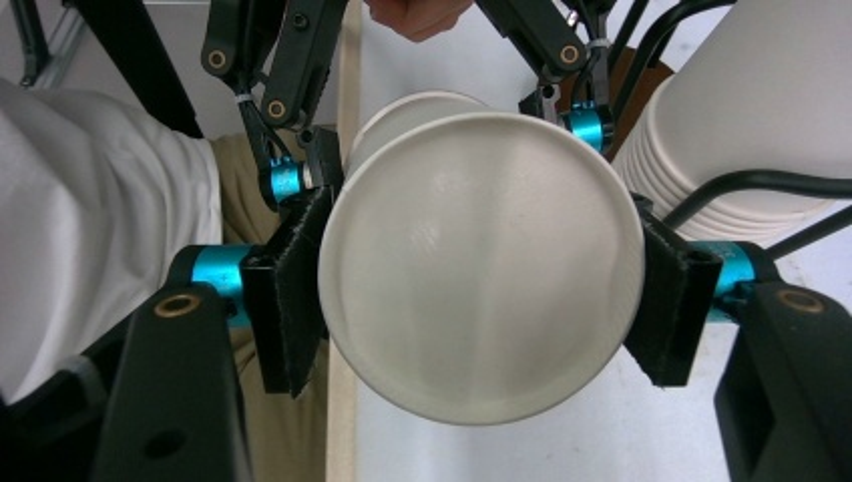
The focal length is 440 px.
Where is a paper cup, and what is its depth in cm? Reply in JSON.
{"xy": [483, 254], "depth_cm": 8.2}
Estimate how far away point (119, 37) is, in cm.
39.2
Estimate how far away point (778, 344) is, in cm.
6.0
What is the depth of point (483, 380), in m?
0.091
